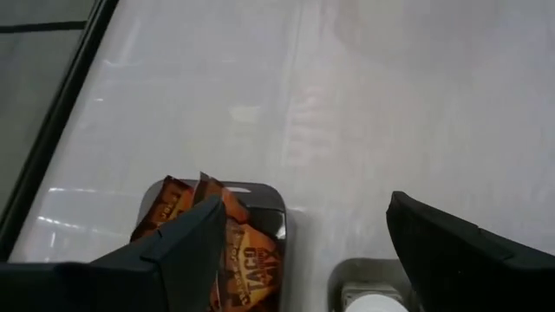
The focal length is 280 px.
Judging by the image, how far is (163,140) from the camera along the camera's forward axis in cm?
38.6

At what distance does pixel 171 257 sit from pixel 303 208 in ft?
0.843

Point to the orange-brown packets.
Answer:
(225, 243)

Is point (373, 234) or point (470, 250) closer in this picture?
point (470, 250)

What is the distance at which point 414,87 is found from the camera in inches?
12.89

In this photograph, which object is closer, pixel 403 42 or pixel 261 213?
pixel 261 213

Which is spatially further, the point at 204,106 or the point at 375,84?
the point at 204,106

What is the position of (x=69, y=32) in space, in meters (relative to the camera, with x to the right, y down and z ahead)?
(-1.325, -0.795, 1.750)

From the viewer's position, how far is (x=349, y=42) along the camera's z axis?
36.6 cm

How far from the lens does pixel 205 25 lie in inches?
17.16

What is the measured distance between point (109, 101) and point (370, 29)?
39.8 cm

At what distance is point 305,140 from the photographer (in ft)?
1.109

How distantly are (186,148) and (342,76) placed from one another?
8.79 inches

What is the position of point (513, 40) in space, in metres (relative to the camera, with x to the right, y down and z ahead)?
(0.267, -0.135, 0.317)

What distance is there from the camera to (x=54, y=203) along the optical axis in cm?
39.7

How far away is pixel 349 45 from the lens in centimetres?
36.5

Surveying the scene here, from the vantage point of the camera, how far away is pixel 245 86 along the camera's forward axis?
38.2cm

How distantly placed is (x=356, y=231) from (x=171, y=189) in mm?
188
